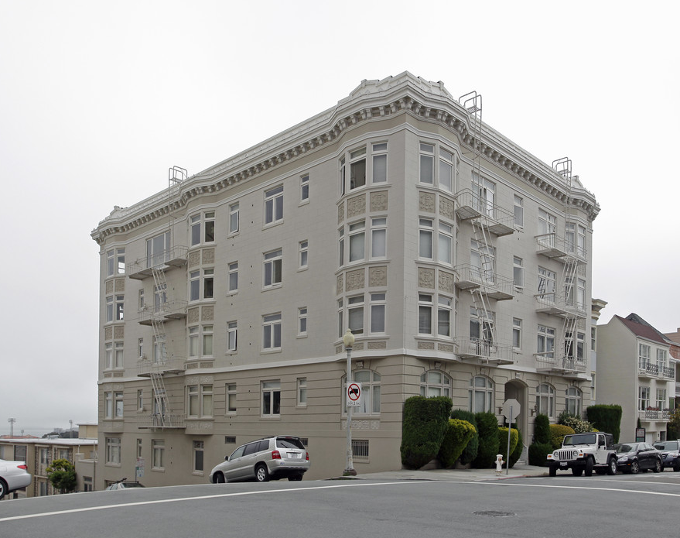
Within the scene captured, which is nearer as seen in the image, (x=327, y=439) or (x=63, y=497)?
(x=63, y=497)

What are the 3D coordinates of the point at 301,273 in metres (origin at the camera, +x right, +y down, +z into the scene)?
(-1.93, 0.23, 36.53)

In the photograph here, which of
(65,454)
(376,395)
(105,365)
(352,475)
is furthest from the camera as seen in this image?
(65,454)

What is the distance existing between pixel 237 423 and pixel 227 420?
0.86 metres

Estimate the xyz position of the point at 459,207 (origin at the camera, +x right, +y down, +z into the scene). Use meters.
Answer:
(5.46, -2.80, 33.56)

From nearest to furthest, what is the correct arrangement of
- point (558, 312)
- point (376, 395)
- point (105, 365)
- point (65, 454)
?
point (376, 395) < point (558, 312) < point (105, 365) < point (65, 454)

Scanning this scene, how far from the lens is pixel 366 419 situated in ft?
103

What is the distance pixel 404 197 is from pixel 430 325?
5675mm

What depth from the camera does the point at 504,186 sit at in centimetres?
3910

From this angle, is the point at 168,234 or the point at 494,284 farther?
the point at 168,234

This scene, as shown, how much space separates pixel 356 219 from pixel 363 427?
9.12 meters

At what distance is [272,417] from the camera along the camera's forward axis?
36922mm

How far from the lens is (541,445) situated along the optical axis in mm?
37996

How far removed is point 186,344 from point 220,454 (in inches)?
281

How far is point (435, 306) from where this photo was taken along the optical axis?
31.8m

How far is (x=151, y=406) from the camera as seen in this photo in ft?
153

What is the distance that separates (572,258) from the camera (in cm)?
4314

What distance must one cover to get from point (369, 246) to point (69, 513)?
20.1 m

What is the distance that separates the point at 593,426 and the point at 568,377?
3.69 metres

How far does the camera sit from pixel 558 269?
43.5 meters

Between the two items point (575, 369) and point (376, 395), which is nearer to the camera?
point (376, 395)

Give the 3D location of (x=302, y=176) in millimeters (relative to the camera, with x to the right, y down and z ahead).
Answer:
(-1902, -4755, 37515)

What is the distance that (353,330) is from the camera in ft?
106
